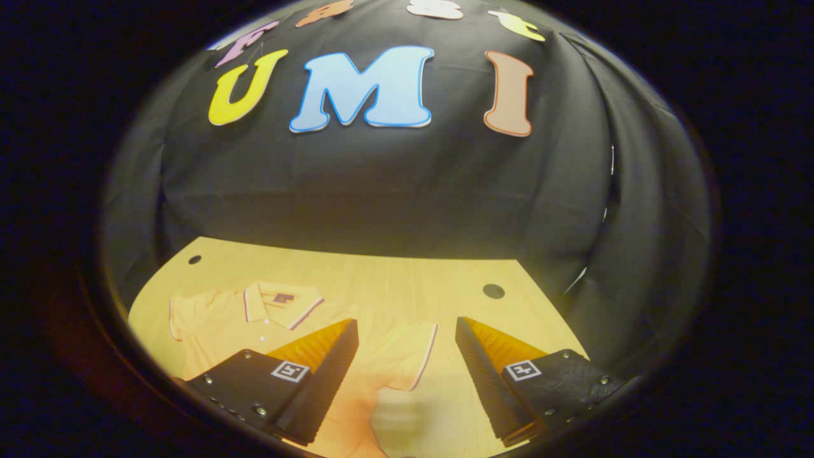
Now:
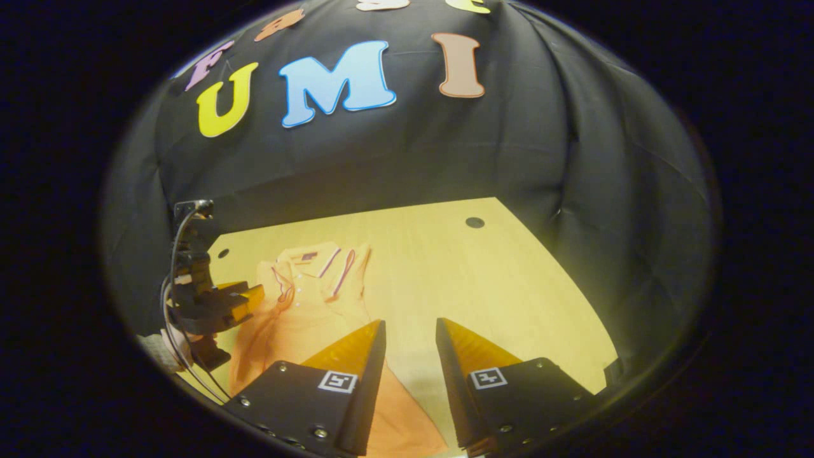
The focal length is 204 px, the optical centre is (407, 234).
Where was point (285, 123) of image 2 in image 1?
[292, 126]
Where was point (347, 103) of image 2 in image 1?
[370, 115]
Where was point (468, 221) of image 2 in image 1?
[486, 289]
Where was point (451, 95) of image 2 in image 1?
[495, 128]
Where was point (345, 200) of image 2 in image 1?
[341, 235]
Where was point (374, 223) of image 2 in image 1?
[370, 271]
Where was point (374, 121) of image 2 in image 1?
[398, 144]
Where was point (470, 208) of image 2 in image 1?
[490, 273]
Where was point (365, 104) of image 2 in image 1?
[392, 120]
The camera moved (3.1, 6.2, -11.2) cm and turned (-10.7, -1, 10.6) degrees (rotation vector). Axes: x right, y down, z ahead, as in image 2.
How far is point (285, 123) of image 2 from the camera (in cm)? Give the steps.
Match in image 1: (292, 126)
Lens distortion: too large to triangulate
Estimated depth ≈ 45.2 cm
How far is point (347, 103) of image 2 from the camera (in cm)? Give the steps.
Match in image 1: (370, 115)
Lens distortion: too large to triangulate
Estimated depth ≈ 44.4 cm
